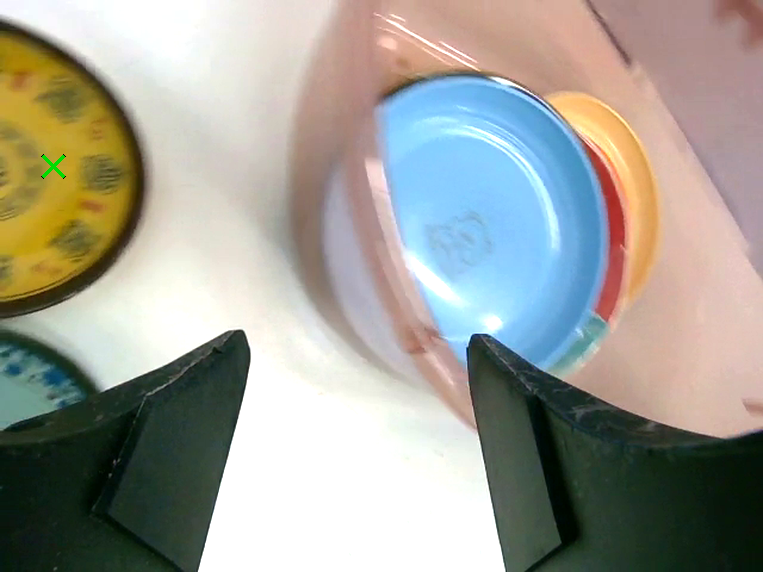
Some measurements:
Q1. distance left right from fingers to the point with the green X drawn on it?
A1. 6.6 inches left

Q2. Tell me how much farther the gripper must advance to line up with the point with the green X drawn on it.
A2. 5.0 inches

